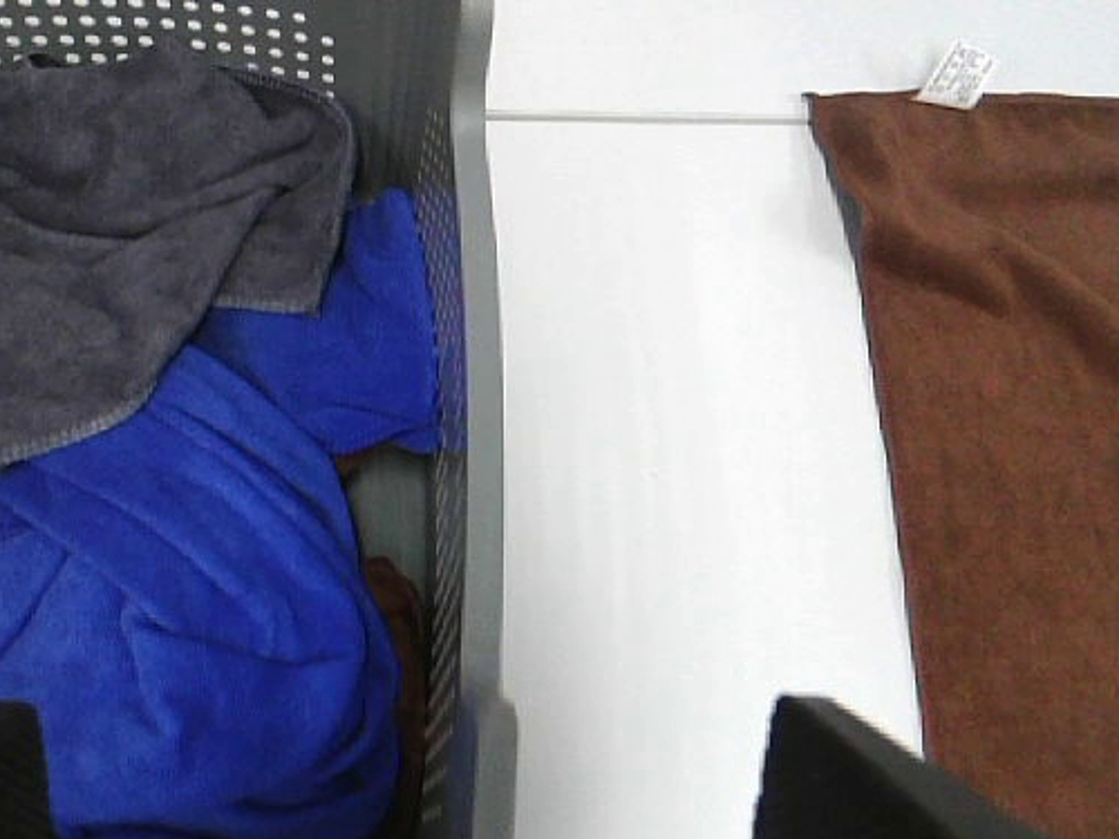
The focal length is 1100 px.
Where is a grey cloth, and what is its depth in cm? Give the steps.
Pixel: (12, 240)
Edge pixels: (21, 70), (73, 442)
Size in the image = sqrt((73 - 21)**2 + (442 - 70)**2) = 376 px
Physical size ~ 14.9 cm
Depth = focal length * physical size / size in the image = 1100 * 14.9 / 376 = 43.6 cm
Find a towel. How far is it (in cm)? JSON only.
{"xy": [985, 213], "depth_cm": 53.2}
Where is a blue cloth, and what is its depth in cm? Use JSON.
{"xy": [151, 582], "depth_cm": 37.1}
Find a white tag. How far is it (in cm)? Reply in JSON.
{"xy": [956, 83], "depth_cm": 55.2}
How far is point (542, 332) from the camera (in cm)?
50.6
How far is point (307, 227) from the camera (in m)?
0.439
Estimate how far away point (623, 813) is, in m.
0.438
